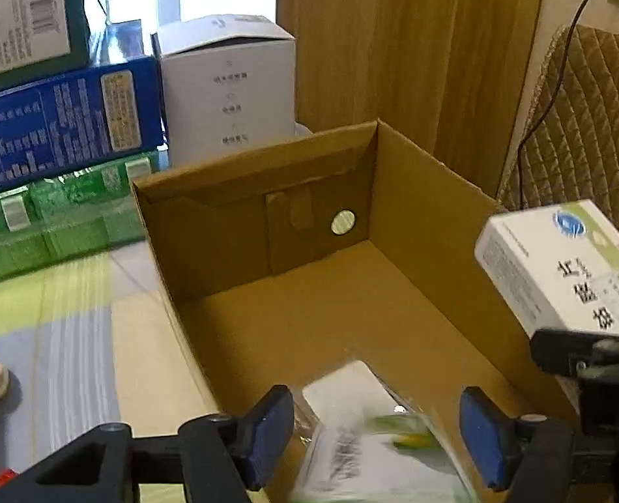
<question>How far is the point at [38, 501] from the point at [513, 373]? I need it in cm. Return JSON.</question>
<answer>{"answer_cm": 34.4}</answer>
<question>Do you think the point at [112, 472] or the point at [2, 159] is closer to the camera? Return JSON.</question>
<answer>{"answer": "point at [112, 472]"}</answer>
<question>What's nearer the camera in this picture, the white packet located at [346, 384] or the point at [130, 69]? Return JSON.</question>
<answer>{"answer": "white packet located at [346, 384]"}</answer>
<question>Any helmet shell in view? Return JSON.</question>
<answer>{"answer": false}</answer>
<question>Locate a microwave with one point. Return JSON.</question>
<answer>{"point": null}</answer>
